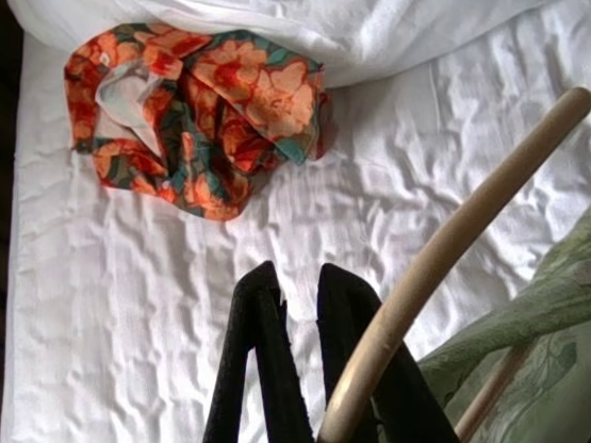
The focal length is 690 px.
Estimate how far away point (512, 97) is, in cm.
76.9
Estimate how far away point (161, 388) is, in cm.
86.9
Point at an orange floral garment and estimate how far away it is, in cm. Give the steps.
Pixel: (227, 96)
Endpoints: (187, 210), (201, 34)
Apparent size = sqrt((201 - 187)^2 + (210 - 34)^2) = 177 px
Actual size: about 22.6 cm
Distance = focal length * actual size / apparent size = 690 * 22.6 / 177 = 88.1 cm
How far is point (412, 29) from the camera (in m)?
0.784
